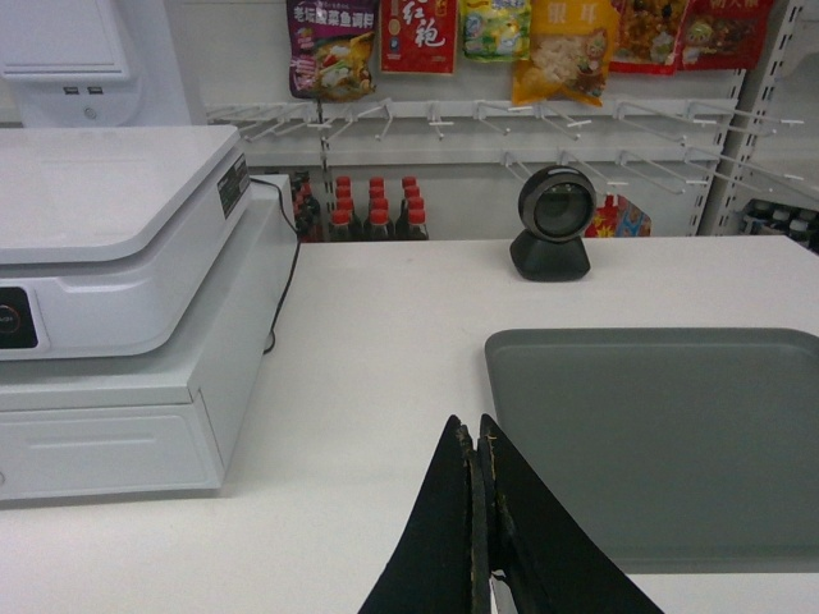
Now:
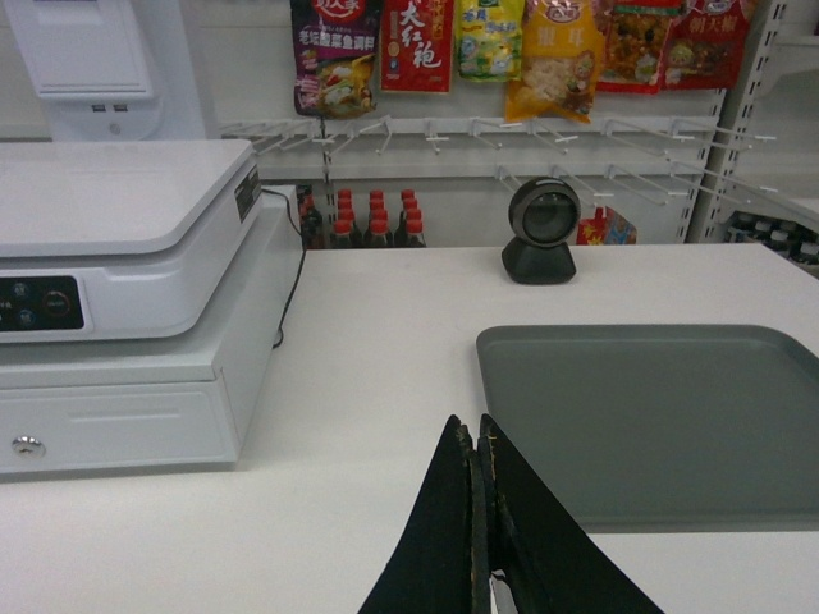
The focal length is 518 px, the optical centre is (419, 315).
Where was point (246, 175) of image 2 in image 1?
[231, 166]
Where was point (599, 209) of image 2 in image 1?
[610, 196]
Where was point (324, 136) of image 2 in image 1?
[321, 120]
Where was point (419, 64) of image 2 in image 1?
[421, 43]
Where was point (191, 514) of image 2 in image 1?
[168, 550]
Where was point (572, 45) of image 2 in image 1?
[584, 22]
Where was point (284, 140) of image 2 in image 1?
[279, 124]
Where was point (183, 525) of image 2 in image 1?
[159, 562]
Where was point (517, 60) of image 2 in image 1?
[525, 39]
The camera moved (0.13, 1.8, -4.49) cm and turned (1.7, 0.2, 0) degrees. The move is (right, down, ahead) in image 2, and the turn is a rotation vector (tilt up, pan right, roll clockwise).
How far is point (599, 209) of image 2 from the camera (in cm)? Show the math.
Match in image 1: (610, 196)
Lens distortion: small
Corrected for the turn = (610, 196) rotated by (-1.7, -0.2, 0) degrees = (607, 212)
Parallax in x = 607 - 599 = 8 px, too small to triangulate
Estimated depth ≈ 122.3 cm
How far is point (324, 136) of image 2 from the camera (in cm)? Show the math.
Match in image 1: (321, 120)
Lens distortion: small
Corrected for the turn = (321, 120) rotated by (-1.7, -0.2, 0) degrees = (320, 137)
Parallax in x = 320 - 324 = -4 px, too small to triangulate
Estimated depth ≈ 111.6 cm
